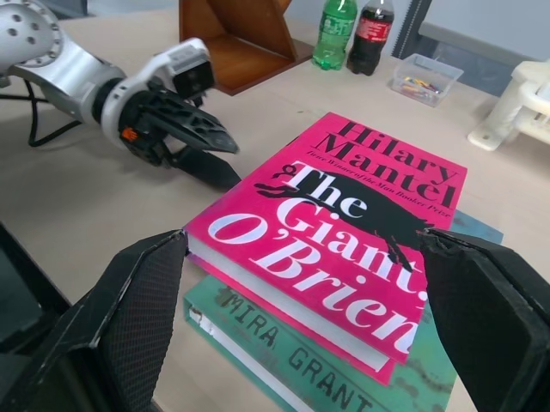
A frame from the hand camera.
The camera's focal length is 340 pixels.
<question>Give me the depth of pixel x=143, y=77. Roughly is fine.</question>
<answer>The camera is 11 inches from pixel x=143, y=77.</answer>
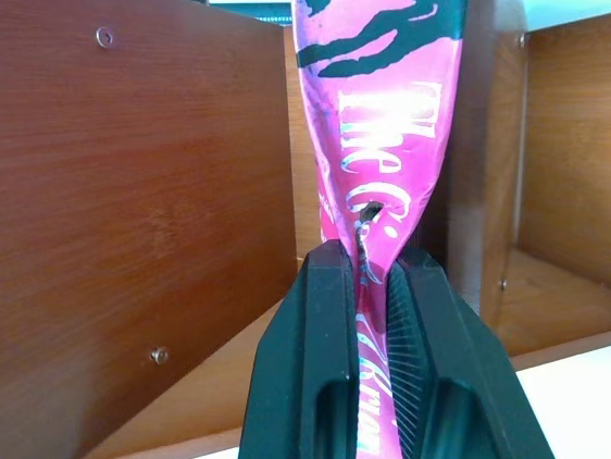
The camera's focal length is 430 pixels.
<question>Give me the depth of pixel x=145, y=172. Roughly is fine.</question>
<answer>The camera is 8 inches from pixel x=145, y=172.</answer>
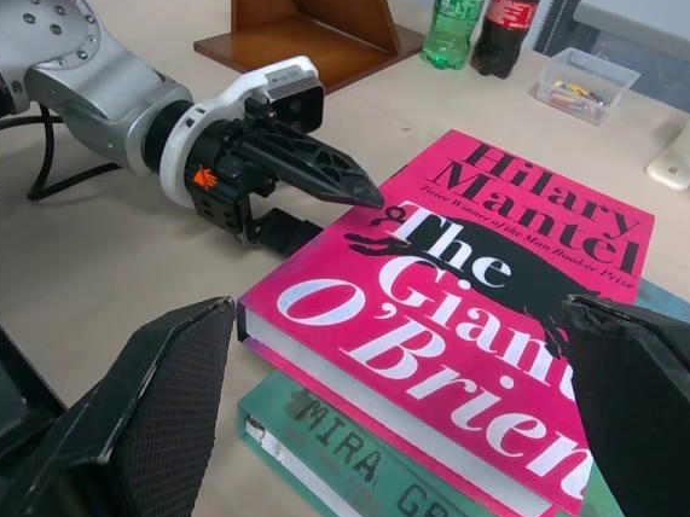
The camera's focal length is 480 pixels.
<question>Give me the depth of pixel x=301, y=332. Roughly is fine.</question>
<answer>The camera is 8 inches from pixel x=301, y=332.</answer>
